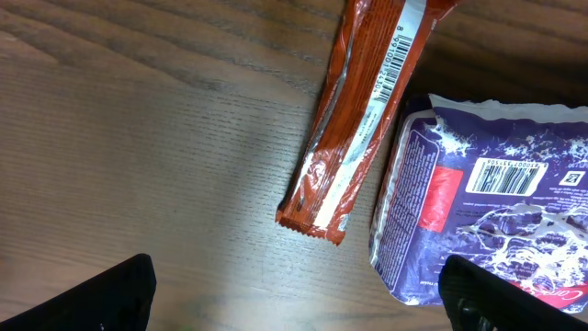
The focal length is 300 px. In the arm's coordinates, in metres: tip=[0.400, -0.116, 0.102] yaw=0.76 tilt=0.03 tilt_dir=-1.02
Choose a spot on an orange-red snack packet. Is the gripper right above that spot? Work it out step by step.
Orange-red snack packet: at (387, 26)
Spot straight below the gripper: (296, 135)
Gap right in the picture ~ 0.041 m
Gap up in the picture ~ 0.067 m
Picture right, in the arm's axes = (cos(yaw), sin(yaw)) = (cos(0.76), sin(0.76)) = (0.725, 0.689)
Picture up, in the arm's axes = (-sin(yaw), cos(yaw)) = (-0.689, 0.725)
Move = gap right * picture right + gap up * picture up = 0.041 * (0.725, 0.689) + 0.067 * (-0.689, 0.725) = (-0.016, 0.077) m
Target = tip + move = (0.400, -0.116) + (-0.016, 0.077) = (0.384, -0.039) m
Length of the move = sqrt((-0.016)**2 + 0.077**2) = 0.079 m
Lined up (within 0.02 m)? 0.079 >= 0.02, so no
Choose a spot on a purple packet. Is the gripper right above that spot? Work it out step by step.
Purple packet: at (482, 201)
Spot straight below the gripper: (296, 135)
Gap right in the picture ~ 0.093 m
Gap up in the picture ~ -0.010 m
Picture right, in the arm's axes = (cos(yaw), sin(yaw)) = (cos(0.76), sin(0.76)) = (0.725, 0.689)
Picture up, in the arm's axes = (-sin(yaw), cos(yaw)) = (-0.689, 0.725)
Move = gap right * picture right + gap up * picture up = 0.093 * (0.725, 0.689) + (-0.010) * (-0.689, 0.725) = (0.074, 0.057) m
Target = tip + move = (0.400, -0.116) + (0.074, 0.057) = (0.474, -0.059) m
Length of the move = sqrt(0.074**2 + 0.057**2) = 0.093 m
Lined up (within 0.02 m)? 0.093 >= 0.02, so no
